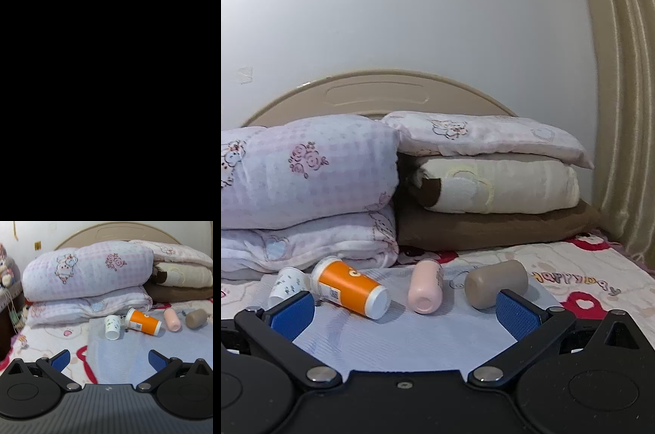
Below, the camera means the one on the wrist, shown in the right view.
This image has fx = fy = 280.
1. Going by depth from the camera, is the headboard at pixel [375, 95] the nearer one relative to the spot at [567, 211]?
No.
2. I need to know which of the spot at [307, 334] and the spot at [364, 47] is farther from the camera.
The spot at [364, 47].
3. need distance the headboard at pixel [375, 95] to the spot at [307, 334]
Around 90.8 cm.
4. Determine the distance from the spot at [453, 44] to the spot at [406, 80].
Around 28.9 cm.
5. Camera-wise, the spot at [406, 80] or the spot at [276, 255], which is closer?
The spot at [276, 255].
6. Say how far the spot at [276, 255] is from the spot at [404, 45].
Around 97.6 cm.
